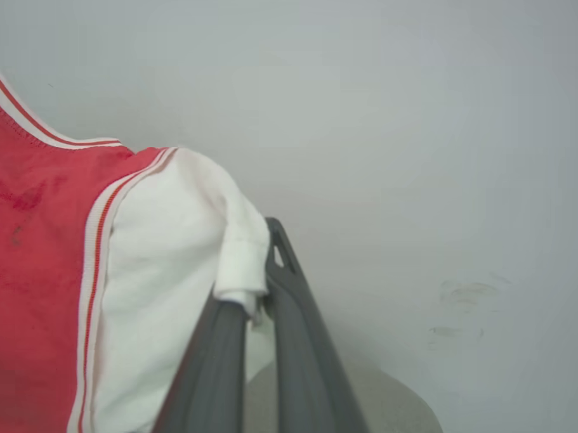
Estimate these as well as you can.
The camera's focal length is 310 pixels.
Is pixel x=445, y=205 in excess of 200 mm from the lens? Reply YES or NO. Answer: YES
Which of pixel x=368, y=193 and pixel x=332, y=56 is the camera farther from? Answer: pixel x=368, y=193
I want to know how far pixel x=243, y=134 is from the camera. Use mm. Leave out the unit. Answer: 494
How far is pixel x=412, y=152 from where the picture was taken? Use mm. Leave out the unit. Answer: 458
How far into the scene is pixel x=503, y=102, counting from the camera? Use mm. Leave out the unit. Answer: 383
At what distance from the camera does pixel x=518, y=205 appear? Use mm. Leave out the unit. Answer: 467
